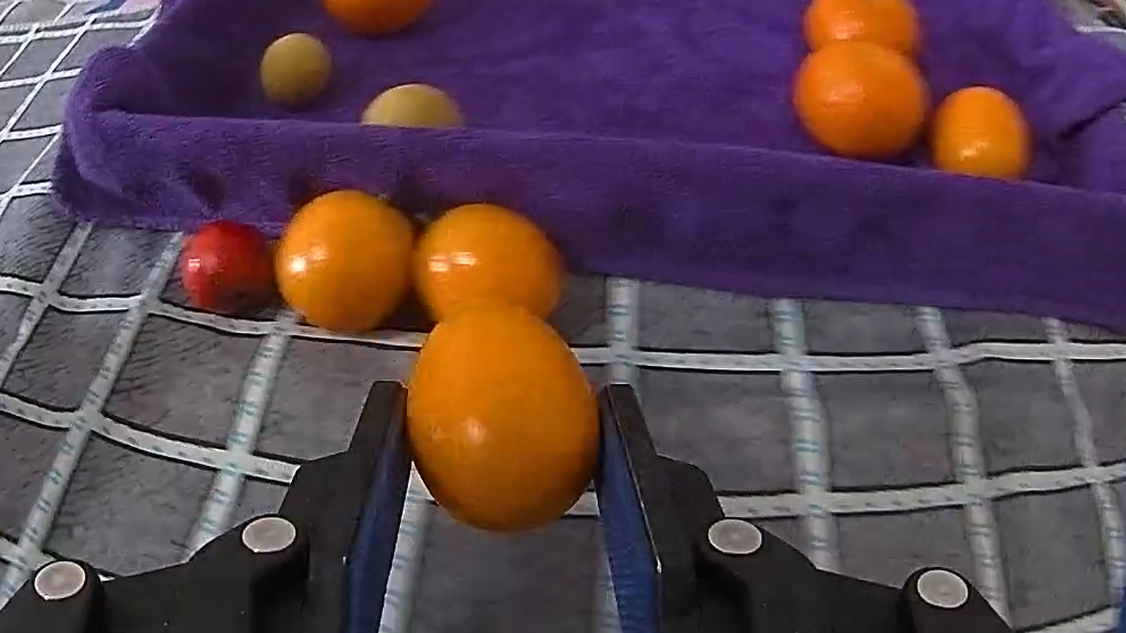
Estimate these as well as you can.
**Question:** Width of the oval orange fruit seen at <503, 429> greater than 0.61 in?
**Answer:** Yes

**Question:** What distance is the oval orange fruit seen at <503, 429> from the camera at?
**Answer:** I'd say 10.1 cm.

